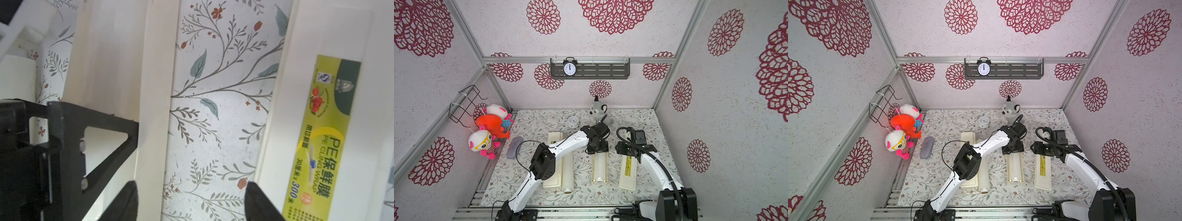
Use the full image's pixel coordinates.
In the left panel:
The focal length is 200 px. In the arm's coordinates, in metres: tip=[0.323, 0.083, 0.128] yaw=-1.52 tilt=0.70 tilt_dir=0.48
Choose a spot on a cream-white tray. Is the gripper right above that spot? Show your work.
Cream-white tray: at (158, 62)
Spot straight below the gripper: (229, 153)
Error right in the image ~ -0.065 m
Error up in the image ~ 0.086 m
Image right, in the arm's axes = (cos(yaw), sin(yaw)) = (cos(-1.52), sin(-1.52)) = (0.051, -0.999)
Image up, in the arm's axes = (-sin(yaw), cos(yaw)) = (0.999, 0.051)
Move = error right * image right + error up * image up = -0.065 * (0.051, -0.999) + 0.086 * (0.999, 0.051) = (0.083, 0.069) m
Target = tip + move = (0.323, 0.083) + (0.083, 0.069) = (0.406, 0.152) m
Distance to move = sqrt(0.083**2 + 0.069**2) = 0.108 m
Lined up (within 0.02 m)? 0.108 >= 0.02, so no
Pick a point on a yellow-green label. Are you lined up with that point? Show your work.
Yellow-green label: at (338, 108)
Spot straight below the gripper: (229, 153)
Error right in the image ~ 0.088 m
Error up in the image ~ 0.042 m
Image right, in the arm's axes = (cos(yaw), sin(yaw)) = (cos(-1.52), sin(-1.52)) = (0.051, -0.999)
Image up, in the arm's axes = (-sin(yaw), cos(yaw)) = (0.999, 0.051)
Move = error right * image right + error up * image up = 0.088 * (0.051, -0.999) + 0.042 * (0.999, 0.051) = (0.046, -0.086) m
Target = tip + move = (0.323, 0.083) + (0.046, -0.086) = (0.369, -0.003) m
Distance to move = sqrt(0.046**2 + (-0.086)**2) = 0.098 m
Lined up (within 0.02 m)? 0.098 >= 0.02, so no
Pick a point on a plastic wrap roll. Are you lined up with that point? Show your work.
Plastic wrap roll: at (118, 31)
Spot straight below the gripper: (229, 153)
Error right in the image ~ -0.095 m
Error up in the image ~ 0.110 m
Image right, in the arm's axes = (cos(yaw), sin(yaw)) = (cos(-1.52), sin(-1.52)) = (0.051, -0.999)
Image up, in the arm's axes = (-sin(yaw), cos(yaw)) = (0.999, 0.051)
Move = error right * image right + error up * image up = -0.095 * (0.051, -0.999) + 0.110 * (0.999, 0.051) = (0.105, 0.101) m
Target = tip + move = (0.323, 0.083) + (0.105, 0.101) = (0.428, 0.184) m
Distance to move = sqrt(0.105**2 + 0.101**2) = 0.146 m
Lined up (within 0.02 m)? 0.146 >= 0.02, so no
